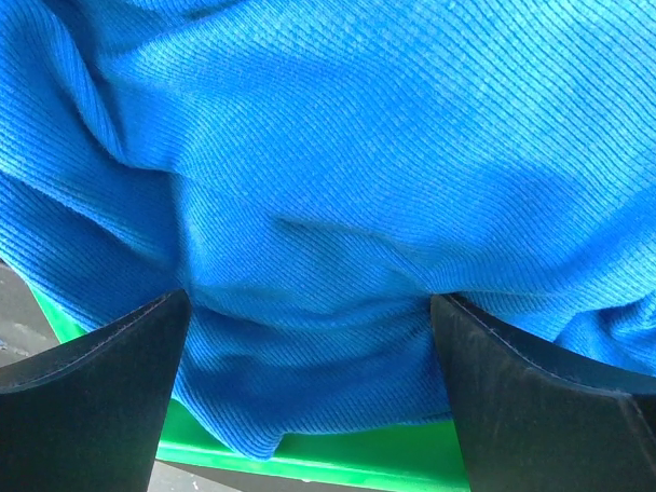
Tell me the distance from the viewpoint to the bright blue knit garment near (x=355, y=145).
approximately 9.3 cm
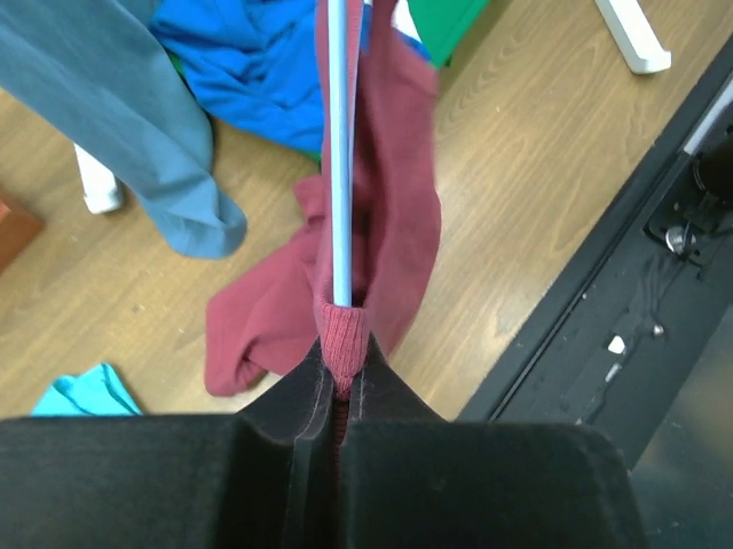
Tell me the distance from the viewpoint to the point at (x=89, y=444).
approximately 3.2 cm
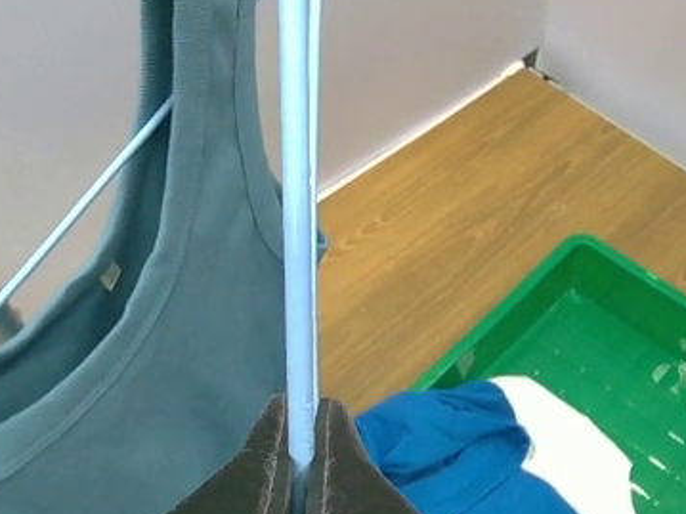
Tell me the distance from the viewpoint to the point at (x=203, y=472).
approximately 41.1 cm
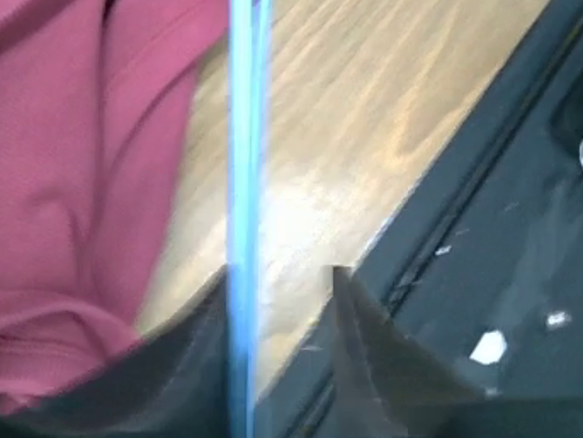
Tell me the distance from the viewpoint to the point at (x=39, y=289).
approximately 23.2 cm
